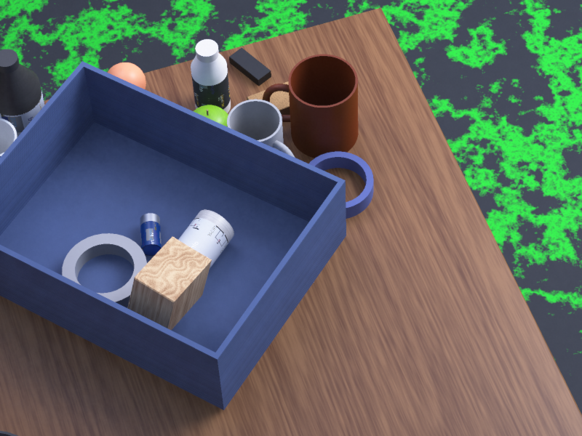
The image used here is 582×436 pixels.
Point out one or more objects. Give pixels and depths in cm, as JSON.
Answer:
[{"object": "bottle", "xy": [210, 76], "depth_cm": 245.9}]

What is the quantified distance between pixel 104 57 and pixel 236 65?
94.4 cm

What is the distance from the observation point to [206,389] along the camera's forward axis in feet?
7.375

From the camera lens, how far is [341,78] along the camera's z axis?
8.110 ft

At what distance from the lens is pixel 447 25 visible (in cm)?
349.0

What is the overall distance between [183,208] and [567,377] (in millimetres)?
886

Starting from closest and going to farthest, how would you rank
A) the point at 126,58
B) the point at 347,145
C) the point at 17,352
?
the point at 17,352
the point at 347,145
the point at 126,58

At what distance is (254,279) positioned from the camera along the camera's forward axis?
2371 mm

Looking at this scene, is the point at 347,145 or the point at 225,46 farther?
the point at 225,46

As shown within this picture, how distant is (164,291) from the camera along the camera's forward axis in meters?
2.220

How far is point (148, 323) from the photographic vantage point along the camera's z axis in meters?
2.199

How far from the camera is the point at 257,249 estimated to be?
239.8 cm

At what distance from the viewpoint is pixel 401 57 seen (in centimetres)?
258.3

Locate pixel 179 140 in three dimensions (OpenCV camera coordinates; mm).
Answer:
(-147, -102, 2445)

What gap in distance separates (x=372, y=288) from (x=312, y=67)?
315 millimetres

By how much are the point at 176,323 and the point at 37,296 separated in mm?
182

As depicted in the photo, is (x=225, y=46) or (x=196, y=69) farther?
(x=225, y=46)

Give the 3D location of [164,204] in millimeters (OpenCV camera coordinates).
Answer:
(-167, -18, 2445)
